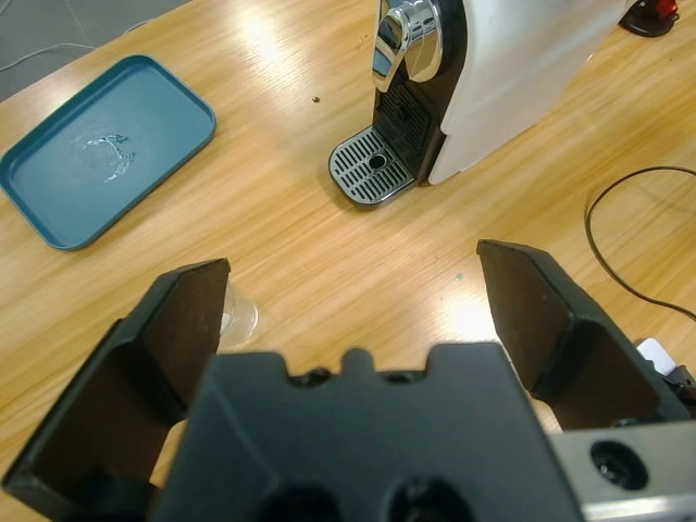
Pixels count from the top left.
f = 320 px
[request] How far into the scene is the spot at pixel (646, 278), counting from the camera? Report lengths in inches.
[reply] Roughly 14.4 in.
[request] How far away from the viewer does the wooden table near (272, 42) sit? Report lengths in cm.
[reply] Roughly 42.2 cm.
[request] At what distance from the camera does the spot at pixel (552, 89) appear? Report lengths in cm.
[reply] Roughly 32.9 cm.
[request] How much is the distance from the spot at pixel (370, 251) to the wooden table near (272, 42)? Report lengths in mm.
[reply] Roughly 312 mm.
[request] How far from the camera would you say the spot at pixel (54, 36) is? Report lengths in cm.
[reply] Roughly 122.3 cm.
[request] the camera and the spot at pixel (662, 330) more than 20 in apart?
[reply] No.
